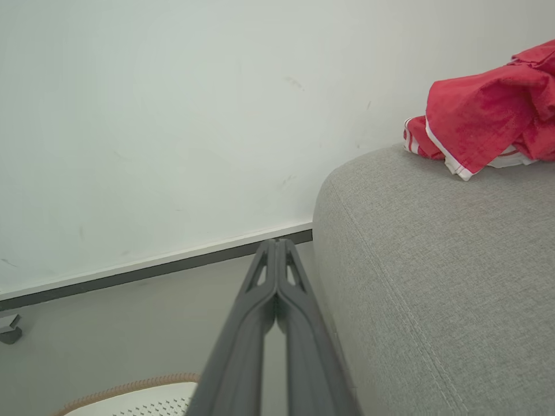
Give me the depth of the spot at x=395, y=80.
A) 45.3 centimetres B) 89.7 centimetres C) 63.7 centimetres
C) 63.7 centimetres

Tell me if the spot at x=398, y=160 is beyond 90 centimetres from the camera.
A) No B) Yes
A) No

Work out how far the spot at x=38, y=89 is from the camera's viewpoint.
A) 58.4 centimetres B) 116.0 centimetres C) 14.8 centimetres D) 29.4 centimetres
A) 58.4 centimetres

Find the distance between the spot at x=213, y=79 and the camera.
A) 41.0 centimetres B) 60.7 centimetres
B) 60.7 centimetres

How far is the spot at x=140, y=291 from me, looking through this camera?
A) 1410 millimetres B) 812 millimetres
B) 812 millimetres

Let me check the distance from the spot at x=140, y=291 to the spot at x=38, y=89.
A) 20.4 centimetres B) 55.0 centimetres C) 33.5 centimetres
B) 55.0 centimetres

